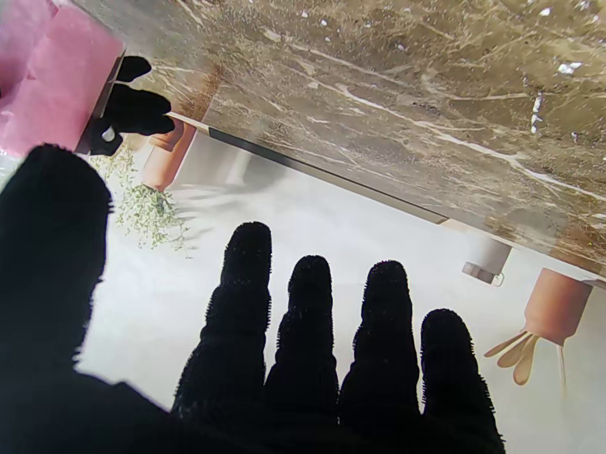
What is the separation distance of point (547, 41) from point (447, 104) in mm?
75

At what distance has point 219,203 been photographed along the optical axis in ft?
2.297

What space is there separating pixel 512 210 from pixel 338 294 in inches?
13.20

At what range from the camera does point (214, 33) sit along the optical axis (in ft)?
0.891

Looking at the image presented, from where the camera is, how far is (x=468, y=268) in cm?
58.4

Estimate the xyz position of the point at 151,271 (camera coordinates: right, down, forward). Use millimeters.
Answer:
(-323, 95, 710)

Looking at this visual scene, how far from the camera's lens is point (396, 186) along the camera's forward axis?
0.457m

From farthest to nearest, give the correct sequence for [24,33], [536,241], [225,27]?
[536,241] > [225,27] > [24,33]

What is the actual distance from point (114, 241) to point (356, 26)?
0.720 metres

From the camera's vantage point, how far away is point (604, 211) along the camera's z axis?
275mm

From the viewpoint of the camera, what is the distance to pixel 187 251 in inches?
27.55

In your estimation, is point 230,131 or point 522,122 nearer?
point 522,122

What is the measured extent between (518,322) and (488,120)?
0.449 meters

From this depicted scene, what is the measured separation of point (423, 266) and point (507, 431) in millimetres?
271

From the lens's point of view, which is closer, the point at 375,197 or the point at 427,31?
the point at 427,31

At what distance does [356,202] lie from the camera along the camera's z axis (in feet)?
2.102

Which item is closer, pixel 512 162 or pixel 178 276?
pixel 512 162

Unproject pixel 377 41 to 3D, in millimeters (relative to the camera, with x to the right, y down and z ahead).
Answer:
(42, -105, 200)

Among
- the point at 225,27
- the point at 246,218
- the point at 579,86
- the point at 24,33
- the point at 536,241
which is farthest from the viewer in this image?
the point at 246,218

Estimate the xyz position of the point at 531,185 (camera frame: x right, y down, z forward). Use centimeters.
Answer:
(18.1, -3.3, 28.7)

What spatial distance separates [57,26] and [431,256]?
569 mm

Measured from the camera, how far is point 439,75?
0.206 metres

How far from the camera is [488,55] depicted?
0.579 feet
